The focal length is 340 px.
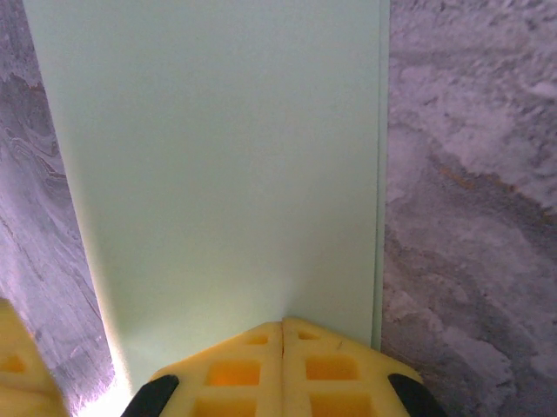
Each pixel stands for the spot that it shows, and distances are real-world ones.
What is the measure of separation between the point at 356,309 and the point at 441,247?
0.083 ft

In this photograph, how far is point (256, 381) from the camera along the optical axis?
7.2 centimetres

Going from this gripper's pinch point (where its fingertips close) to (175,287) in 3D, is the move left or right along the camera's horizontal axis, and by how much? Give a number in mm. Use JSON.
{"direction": "left", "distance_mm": 40}

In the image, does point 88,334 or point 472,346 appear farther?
point 88,334

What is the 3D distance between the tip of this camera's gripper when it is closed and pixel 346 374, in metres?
0.025

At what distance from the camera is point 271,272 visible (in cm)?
9.1

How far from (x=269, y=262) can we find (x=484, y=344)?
2.00 inches

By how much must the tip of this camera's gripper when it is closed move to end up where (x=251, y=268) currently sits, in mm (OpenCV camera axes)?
(-9, -19, 3)

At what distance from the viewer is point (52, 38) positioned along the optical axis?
0.434 feet

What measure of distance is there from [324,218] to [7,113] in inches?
8.50

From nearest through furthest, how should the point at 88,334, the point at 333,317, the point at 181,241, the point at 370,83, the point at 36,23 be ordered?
the point at 370,83
the point at 333,317
the point at 181,241
the point at 36,23
the point at 88,334

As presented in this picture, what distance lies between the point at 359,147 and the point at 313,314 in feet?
0.144

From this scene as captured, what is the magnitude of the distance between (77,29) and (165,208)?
7.2 cm

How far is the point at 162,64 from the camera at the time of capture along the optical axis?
0.096 m

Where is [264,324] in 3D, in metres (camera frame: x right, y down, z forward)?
(-0.004, 0.030, 0.087)

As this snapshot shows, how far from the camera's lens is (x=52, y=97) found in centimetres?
14.6

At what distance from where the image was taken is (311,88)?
0.069 metres

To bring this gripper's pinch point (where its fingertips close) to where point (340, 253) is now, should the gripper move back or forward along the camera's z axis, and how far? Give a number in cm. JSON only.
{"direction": "back", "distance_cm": 1.7}

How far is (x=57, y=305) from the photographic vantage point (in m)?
0.242

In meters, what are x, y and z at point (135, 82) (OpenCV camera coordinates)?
(-0.046, -0.040, 0.106)

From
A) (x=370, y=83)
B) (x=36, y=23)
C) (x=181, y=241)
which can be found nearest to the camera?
(x=370, y=83)

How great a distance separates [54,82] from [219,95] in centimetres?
10.1

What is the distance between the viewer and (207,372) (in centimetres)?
6.7

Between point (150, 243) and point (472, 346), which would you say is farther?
point (150, 243)

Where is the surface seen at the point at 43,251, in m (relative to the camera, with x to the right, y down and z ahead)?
(-0.160, 0.029, 0.228)

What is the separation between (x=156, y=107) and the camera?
10.3 cm
